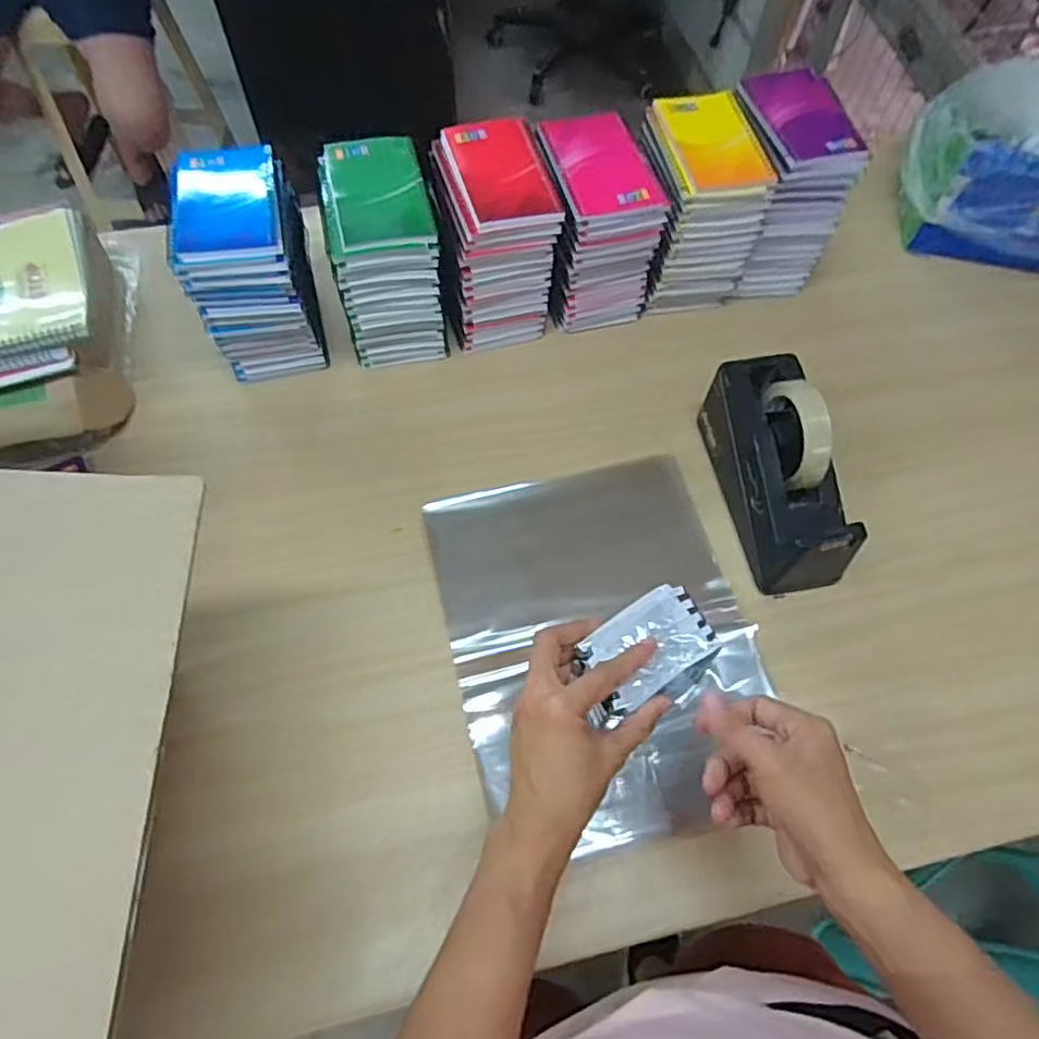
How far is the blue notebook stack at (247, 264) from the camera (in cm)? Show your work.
Edges: (220, 149), (261, 381)
Physical size ≈ 22.9 cm
Size in the image = √((261 - 220)² + (381 - 149)²) = 236 px
Focal length ≈ 680 px
Distance from the camera = focal length × physical size / size in the image = 680 × 22.9 / 236 = 66.0 cm
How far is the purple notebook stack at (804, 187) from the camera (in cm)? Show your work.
Edges: (796, 69), (794, 295)
Physical size ≈ 24.0 cm
Size in the image = √((796 - 794)² + (295 - 69)²) = 226 px
Distance from the camera = focal length × physical size / size in the image = 680 × 24.0 / 226 = 72.2 cm
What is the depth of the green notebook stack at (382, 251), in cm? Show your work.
Edges: (369, 139), (396, 365)
Physical size ≈ 22.6 cm
Size in the image = √((396 - 369)² + (365 - 139)²) = 228 px
Distance from the camera = focal length × physical size / size in the image = 680 × 22.6 / 228 = 67.4 cm
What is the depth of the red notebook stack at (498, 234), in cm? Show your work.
Edges: (483, 120), (524, 343)
Physical size ≈ 22.9 cm
Size in the image = √((524 - 483)² + (343 - 120)²) = 227 px
Distance from the camera = focal length × physical size / size in the image = 680 × 22.9 / 227 = 68.6 cm
